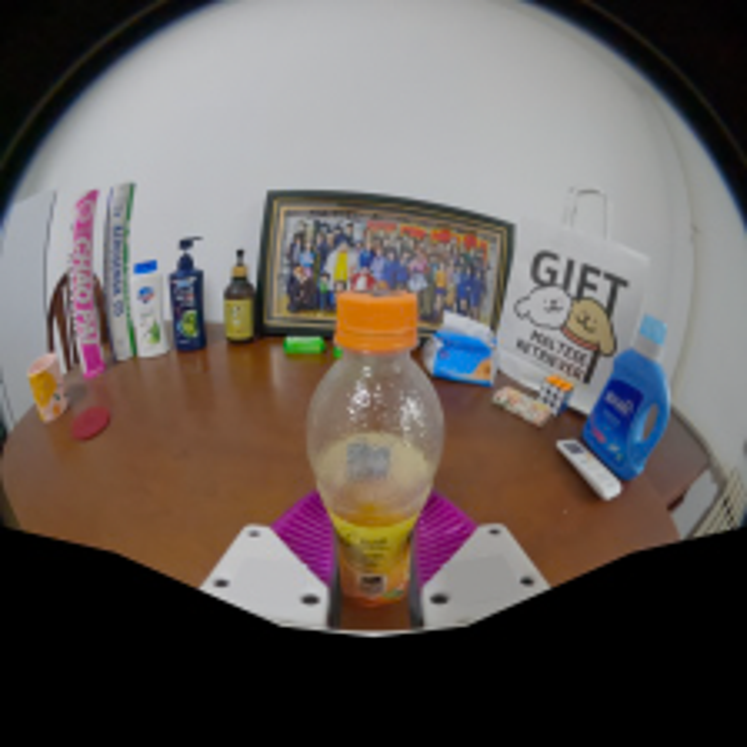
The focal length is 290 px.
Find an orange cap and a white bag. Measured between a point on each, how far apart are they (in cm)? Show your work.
Orange cap: pixel (378, 321), depth: about 8.2 cm
White bag: pixel (575, 298), depth: about 46.0 cm
Difference in the image plane: about 41.3 cm
Depth difference = 46.0 - 8.2 = 37.8 cm
Total distance = sqrt(difference in the image plane^2 + depth difference^2) = sqrt(41.3^2 + 37.8^2) = 56.0 cm
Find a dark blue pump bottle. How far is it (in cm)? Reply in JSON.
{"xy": [185, 285], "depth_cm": 47.8}
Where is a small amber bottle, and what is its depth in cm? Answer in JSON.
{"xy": [238, 298], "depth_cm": 55.1}
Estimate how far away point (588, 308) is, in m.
0.440
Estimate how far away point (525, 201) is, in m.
0.654
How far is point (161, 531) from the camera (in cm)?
18.3
